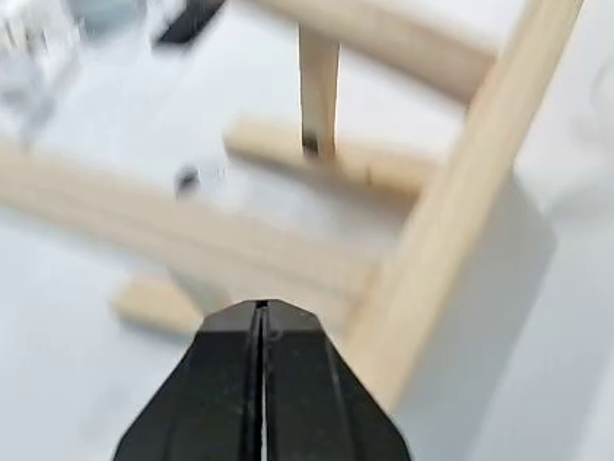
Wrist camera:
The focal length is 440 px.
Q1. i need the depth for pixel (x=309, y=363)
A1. ~0.069 m

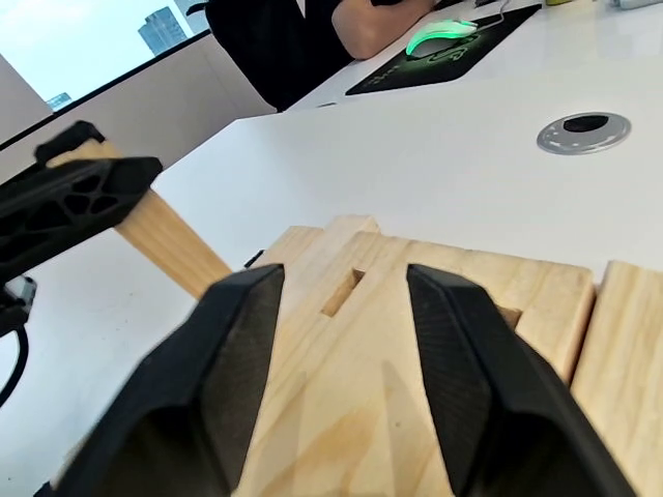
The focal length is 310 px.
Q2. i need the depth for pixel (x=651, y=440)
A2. ~0.089 m

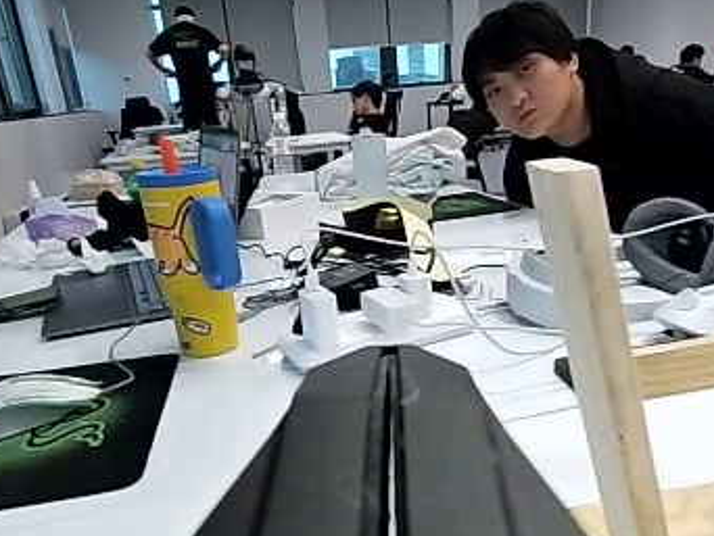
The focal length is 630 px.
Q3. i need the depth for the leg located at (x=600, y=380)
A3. ~0.247 m

